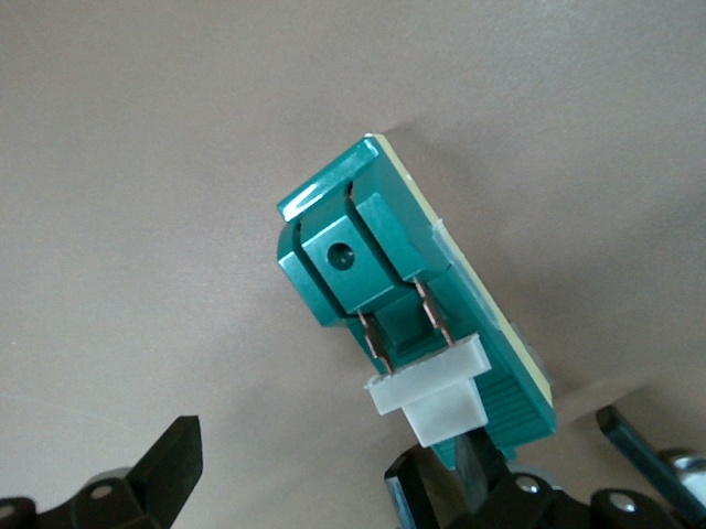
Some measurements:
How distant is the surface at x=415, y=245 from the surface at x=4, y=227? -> 24.3 cm
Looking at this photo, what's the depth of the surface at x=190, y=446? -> 14.0 cm
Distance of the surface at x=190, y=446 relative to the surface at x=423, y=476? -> 11.0 cm
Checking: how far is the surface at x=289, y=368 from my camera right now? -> 20.4 cm
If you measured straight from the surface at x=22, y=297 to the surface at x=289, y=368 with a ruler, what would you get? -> 17.4 cm
